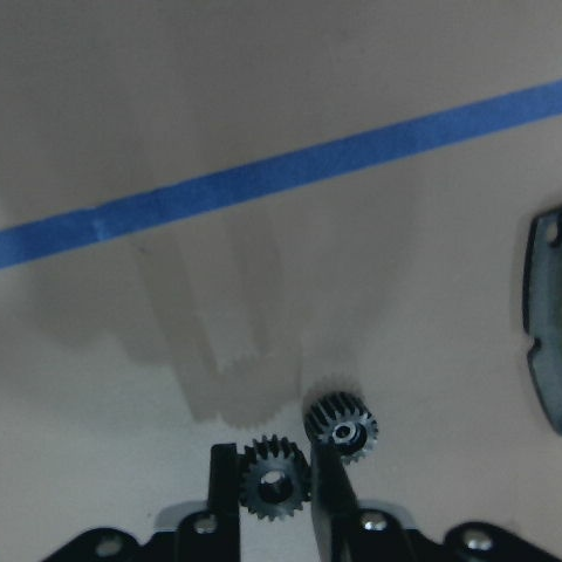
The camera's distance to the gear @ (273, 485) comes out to 6 inches.
